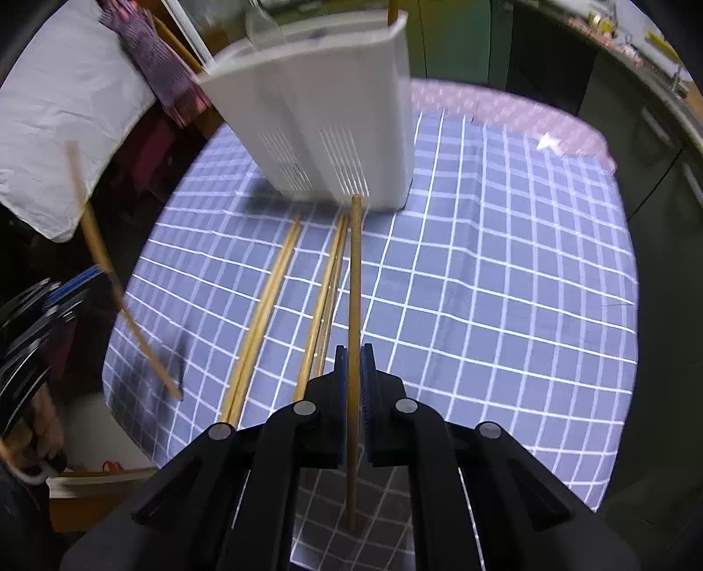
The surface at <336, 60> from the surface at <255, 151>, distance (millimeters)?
Roughly 122 mm.
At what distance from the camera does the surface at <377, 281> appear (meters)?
Roughly 0.21 m.
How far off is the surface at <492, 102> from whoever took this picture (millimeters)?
Roughly 259 mm.
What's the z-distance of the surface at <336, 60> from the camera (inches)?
Roughly 4 in.
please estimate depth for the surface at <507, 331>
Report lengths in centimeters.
Roughly 17 cm.
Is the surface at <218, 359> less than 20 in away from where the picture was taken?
Yep.
